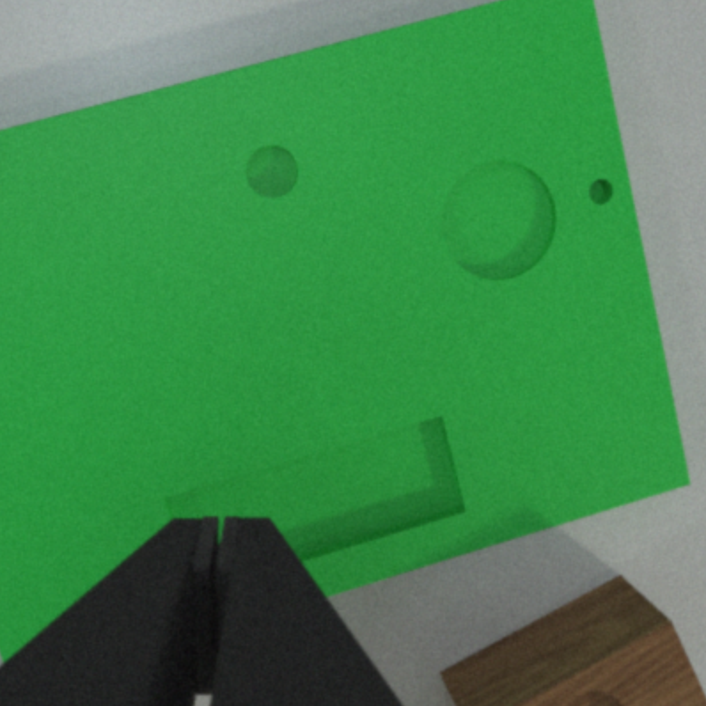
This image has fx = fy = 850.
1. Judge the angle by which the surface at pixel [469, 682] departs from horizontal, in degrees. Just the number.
90
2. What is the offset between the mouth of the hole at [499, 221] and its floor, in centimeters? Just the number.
0.3
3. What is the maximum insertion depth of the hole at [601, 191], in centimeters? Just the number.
0.6
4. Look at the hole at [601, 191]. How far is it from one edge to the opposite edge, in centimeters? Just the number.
0.7
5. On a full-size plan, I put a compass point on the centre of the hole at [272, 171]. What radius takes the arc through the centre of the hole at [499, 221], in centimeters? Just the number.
6.6
